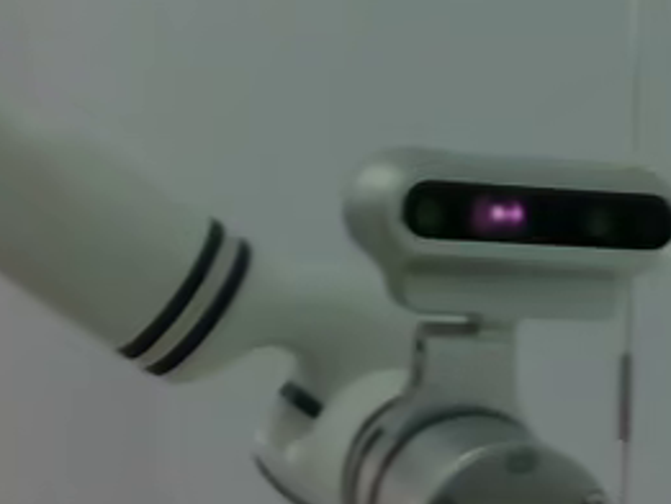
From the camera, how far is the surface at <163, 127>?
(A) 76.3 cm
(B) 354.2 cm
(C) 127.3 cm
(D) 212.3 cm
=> (A)
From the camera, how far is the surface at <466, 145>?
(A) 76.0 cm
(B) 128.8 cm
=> (A)
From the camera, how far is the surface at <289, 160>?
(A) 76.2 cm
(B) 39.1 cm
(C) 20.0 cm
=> (A)
